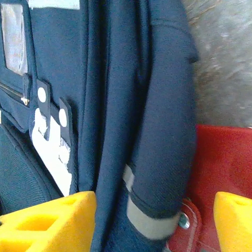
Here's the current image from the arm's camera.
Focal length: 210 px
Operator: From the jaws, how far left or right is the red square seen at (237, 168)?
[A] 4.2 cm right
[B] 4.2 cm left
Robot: A
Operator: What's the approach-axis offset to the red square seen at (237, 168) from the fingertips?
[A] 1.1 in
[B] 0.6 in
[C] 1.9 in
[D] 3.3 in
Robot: B
